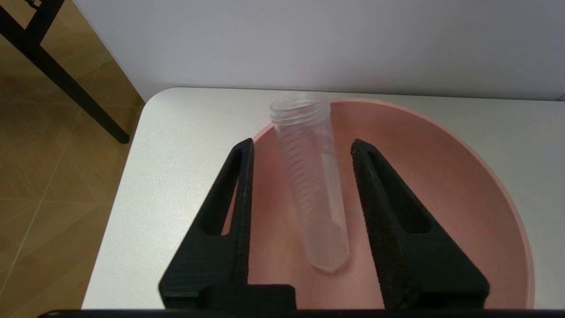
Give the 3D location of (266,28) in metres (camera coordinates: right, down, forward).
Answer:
(-0.009, -0.093, 0.207)

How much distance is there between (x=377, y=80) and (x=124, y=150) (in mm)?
1068

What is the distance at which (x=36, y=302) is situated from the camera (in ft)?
2.808

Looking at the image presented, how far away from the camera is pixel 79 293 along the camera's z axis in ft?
2.830

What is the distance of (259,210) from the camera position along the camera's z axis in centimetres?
18.4

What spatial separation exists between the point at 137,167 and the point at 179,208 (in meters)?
0.053

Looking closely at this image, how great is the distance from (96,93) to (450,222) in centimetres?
140.6

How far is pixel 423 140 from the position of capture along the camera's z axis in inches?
6.72

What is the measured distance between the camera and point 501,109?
0.257m

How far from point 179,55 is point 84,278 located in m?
0.954

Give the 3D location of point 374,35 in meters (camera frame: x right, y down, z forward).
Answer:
(0.070, -0.089, 0.209)

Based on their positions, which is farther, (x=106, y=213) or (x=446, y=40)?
(x=106, y=213)

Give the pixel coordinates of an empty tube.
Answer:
[313,194]

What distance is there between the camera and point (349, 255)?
0.643 ft

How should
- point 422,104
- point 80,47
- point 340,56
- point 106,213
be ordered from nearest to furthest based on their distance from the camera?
point 340,56 < point 422,104 < point 106,213 < point 80,47

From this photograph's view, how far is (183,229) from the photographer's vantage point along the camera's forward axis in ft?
0.699

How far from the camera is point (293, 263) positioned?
192 millimetres

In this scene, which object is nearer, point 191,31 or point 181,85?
point 191,31
